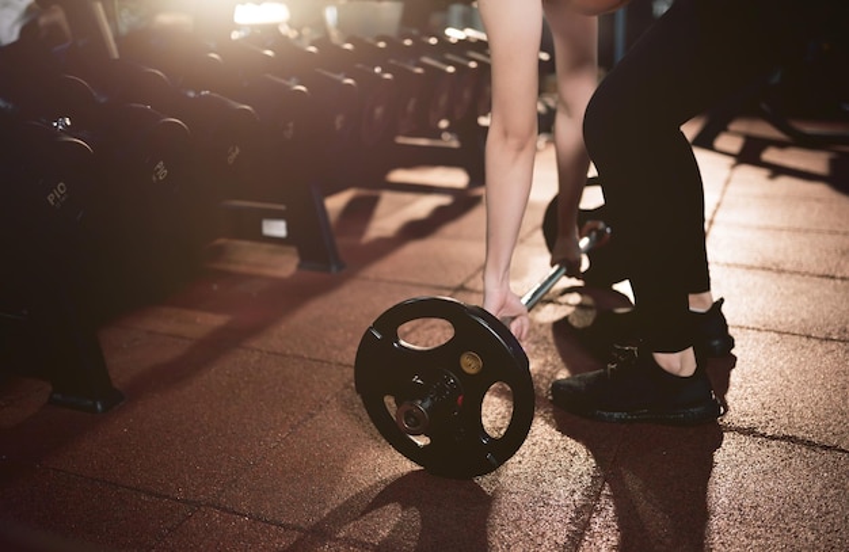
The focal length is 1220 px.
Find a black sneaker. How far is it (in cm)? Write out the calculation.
Pixel: (638, 392)
Edge pixels: (551, 387), (718, 400)
Apparent size = sqrt((718 - 551)^2 + (400 - 387)^2) = 168 px
Actual size ≈ 24.1 cm
Distance from the camera = focal length * actual size / apparent size = 1220 * 24.1 / 168 = 175.0 cm
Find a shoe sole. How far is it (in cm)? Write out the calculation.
Pixel: (659, 417)
Edge pixels: (560, 407), (724, 412)
Apparent size = sqrt((724 - 560)^2 + (412 - 407)^2) = 164 px
Actual size ≈ 23.4 cm
Distance from the camera = focal length * actual size / apparent size = 1220 * 23.4 / 164 = 174.1 cm
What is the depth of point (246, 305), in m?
2.319
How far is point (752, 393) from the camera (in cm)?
184.9
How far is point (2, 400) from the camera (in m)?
1.932
